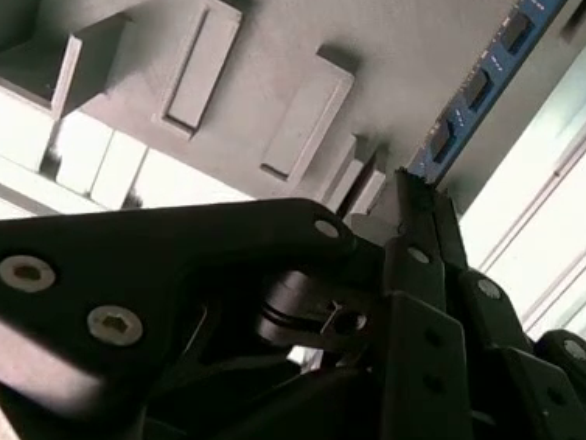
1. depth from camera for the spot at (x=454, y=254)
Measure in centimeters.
The camera is 13.3 cm from the spot at (x=454, y=254).
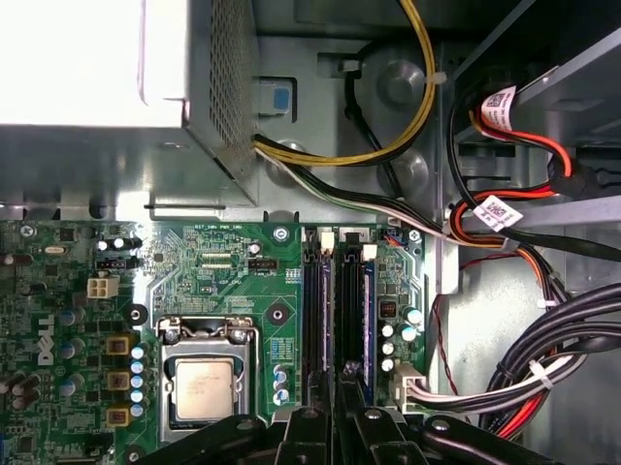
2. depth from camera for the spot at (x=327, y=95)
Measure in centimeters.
The camera is 22.1 cm from the spot at (x=327, y=95).
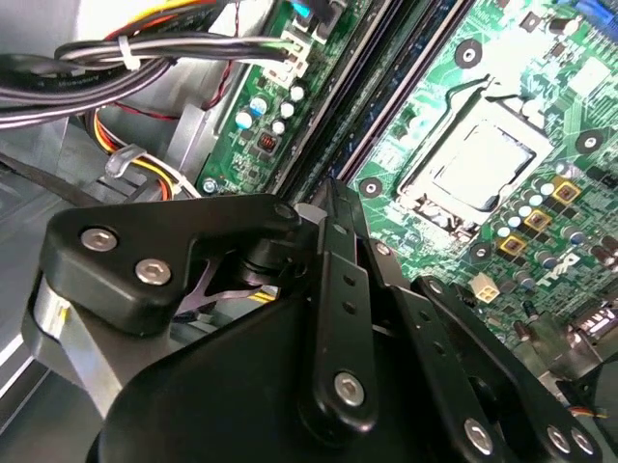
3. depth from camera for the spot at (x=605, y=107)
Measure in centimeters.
The camera is 17.3 cm from the spot at (x=605, y=107).
